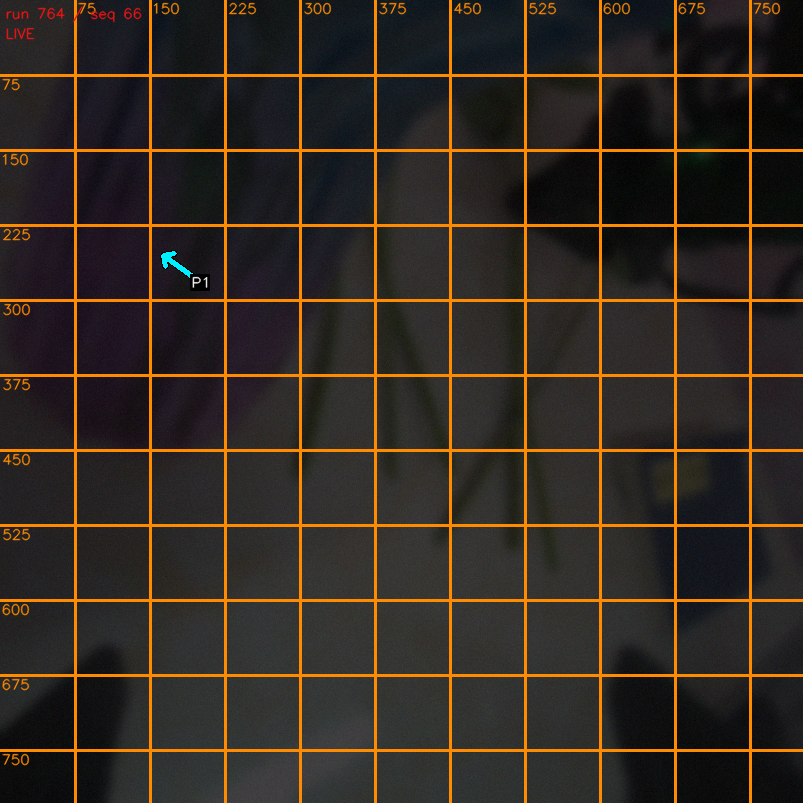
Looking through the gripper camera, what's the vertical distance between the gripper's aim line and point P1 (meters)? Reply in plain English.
0.061m up in the tool frame.
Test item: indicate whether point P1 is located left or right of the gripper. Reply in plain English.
I'd say left.
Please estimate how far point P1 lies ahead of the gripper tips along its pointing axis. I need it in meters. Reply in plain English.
About 0.063m.
